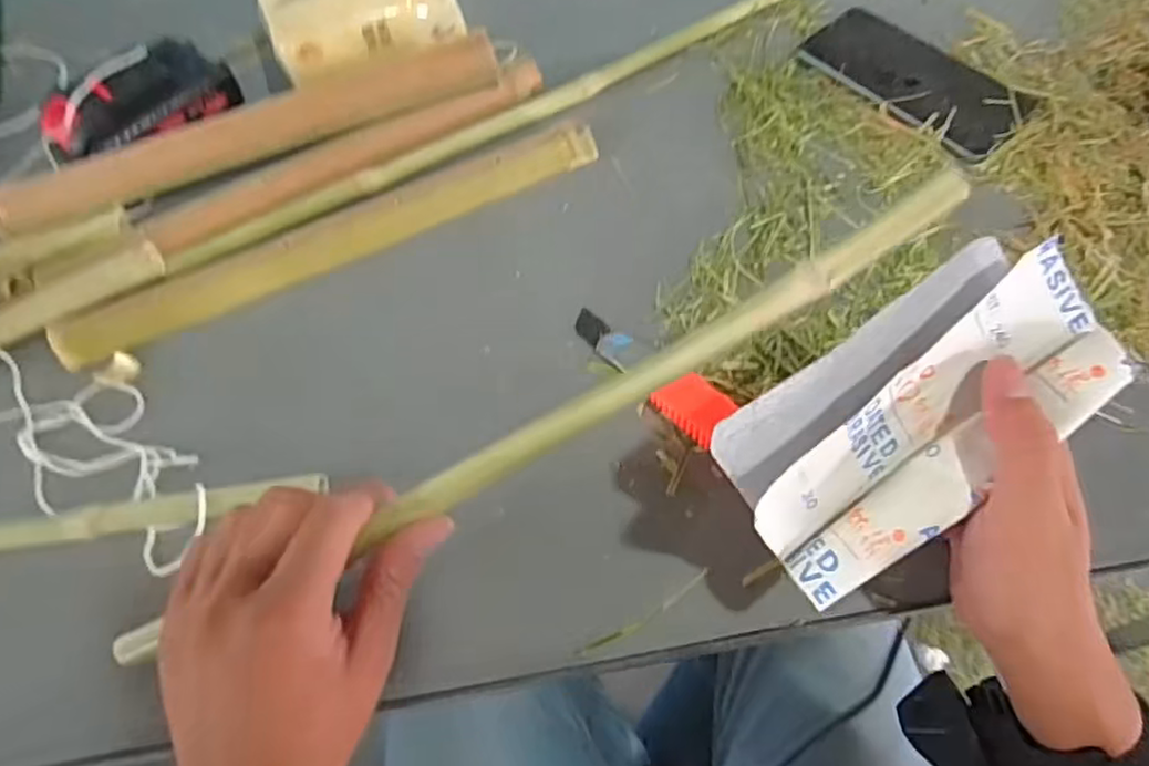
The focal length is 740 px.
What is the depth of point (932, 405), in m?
0.275
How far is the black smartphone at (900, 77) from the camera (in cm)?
53.5
